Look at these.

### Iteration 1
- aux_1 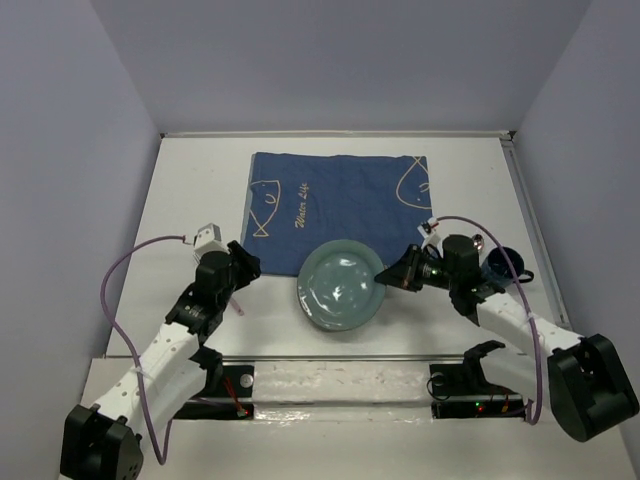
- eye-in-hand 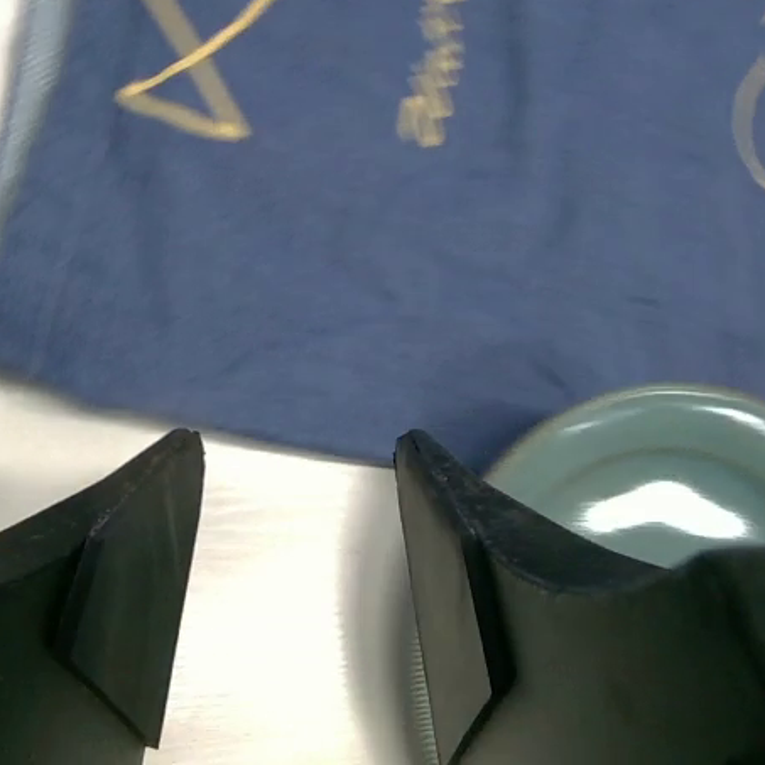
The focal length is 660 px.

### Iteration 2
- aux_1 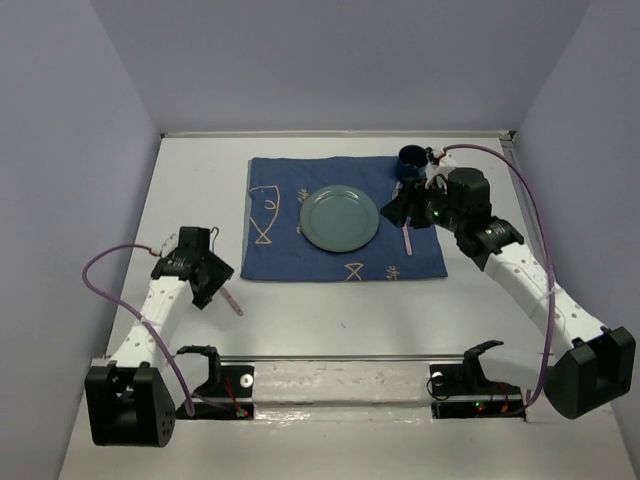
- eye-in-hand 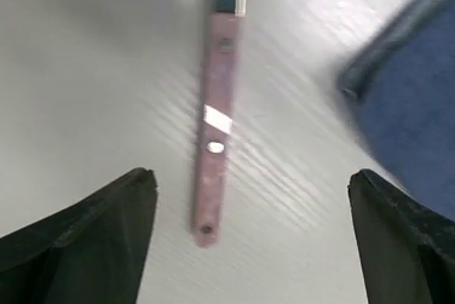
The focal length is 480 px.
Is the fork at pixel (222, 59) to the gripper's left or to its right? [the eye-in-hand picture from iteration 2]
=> Hmm, left.
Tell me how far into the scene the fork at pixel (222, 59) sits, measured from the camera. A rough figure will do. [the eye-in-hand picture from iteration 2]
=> About 19 cm from the camera.
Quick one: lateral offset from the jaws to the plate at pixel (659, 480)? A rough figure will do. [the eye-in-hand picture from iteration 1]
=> Close to 16 cm to the right.
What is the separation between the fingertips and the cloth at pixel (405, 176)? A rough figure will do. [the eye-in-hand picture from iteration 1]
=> 19 cm away.
